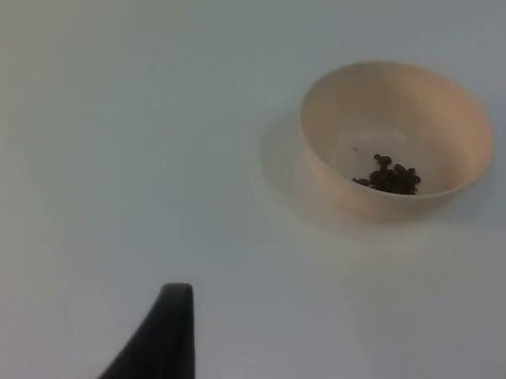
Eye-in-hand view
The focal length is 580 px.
> With the gripper opened to 26 cm, will the bowl at (x=396, y=140) fit between the fingers?
A) Yes
B) No
A
> From the camera, how far is the bowl at (x=396, y=140)?
A) 13.7 cm
B) 26.7 cm
C) 51.8 cm
C
